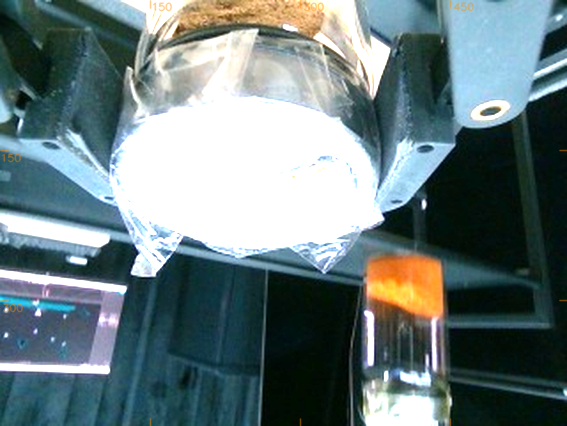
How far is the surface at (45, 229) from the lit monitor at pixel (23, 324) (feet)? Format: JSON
{"answer_ft": 1.8}

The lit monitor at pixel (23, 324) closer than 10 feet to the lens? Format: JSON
{"answer": true}

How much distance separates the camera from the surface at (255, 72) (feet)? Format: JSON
{"answer_ft": 0.2}

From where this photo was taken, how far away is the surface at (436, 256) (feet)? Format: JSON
{"answer_ft": 0.9}

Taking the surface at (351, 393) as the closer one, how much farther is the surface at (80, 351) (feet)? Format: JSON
{"answer_ft": 1.3}

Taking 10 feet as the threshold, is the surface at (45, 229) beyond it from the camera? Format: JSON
{"answer": false}

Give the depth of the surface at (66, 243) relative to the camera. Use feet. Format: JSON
{"answer_ft": 5.1}

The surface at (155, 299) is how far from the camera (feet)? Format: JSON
{"answer_ft": 7.2}

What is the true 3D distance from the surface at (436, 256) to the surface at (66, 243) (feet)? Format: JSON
{"answer_ft": 5.3}

